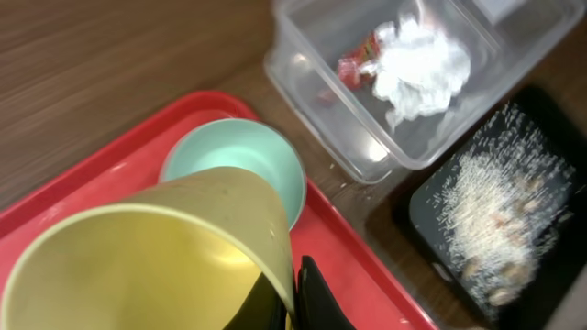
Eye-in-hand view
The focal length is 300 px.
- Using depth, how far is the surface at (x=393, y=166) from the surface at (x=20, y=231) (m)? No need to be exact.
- Between the surface at (x=393, y=166) and the surface at (x=20, y=231), the distance is 0.35 m.
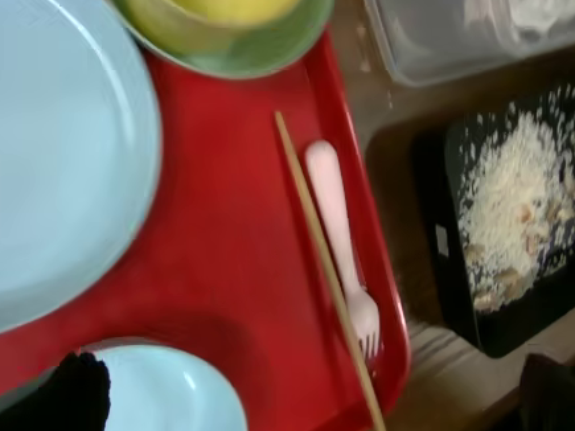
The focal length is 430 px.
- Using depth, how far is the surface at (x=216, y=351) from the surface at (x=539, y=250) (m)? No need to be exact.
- Between the surface at (x=216, y=351) and the surface at (x=539, y=250), the distance is 0.30 m.
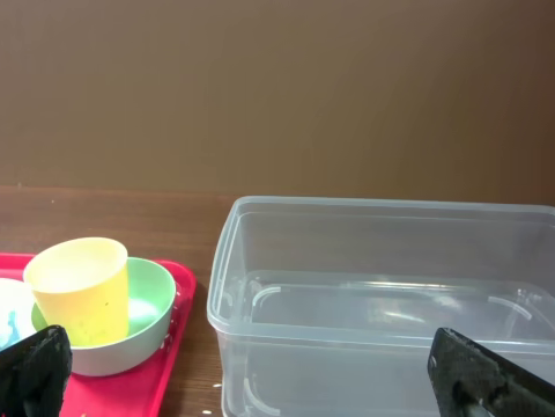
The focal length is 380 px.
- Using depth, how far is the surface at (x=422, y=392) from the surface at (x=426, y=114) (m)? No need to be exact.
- Between the surface at (x=422, y=392) and the surface at (x=426, y=114), the distance is 0.43 m.
